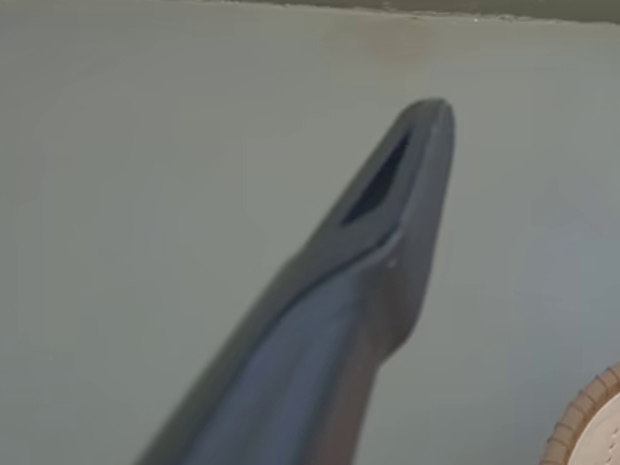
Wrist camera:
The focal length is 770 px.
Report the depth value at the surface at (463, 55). 610 millimetres
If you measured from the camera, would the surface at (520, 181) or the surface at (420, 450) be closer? the surface at (420, 450)
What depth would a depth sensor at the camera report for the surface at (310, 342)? 77 millimetres
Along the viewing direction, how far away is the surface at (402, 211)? 85 millimetres
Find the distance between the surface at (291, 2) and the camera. 663 millimetres
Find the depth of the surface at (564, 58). 595 millimetres
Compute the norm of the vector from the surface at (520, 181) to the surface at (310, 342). 481 millimetres
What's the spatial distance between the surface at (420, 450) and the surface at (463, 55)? 310 millimetres
